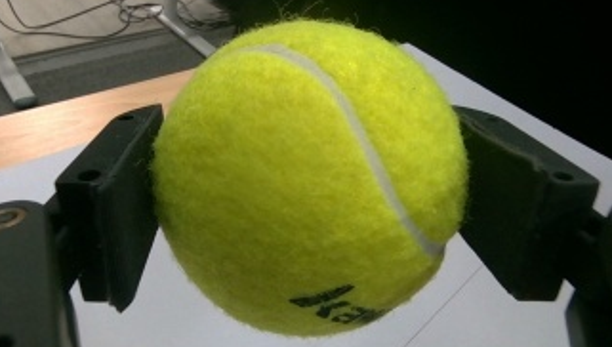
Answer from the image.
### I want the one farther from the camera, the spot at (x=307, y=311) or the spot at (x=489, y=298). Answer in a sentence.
Comparing the spot at (x=307, y=311) with the spot at (x=489, y=298), the object at greater depth is the spot at (x=489, y=298).

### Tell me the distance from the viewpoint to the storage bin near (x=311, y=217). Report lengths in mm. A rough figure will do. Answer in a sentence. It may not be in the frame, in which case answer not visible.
not visible

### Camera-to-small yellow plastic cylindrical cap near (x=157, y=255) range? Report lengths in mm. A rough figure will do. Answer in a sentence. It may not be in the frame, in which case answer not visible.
not visible

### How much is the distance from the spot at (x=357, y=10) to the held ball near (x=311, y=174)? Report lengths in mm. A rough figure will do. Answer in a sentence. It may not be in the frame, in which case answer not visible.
The held ball near (x=311, y=174) lies at a distance from the spot at (x=357, y=10) of about 1649 mm.

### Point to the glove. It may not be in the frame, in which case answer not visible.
not visible

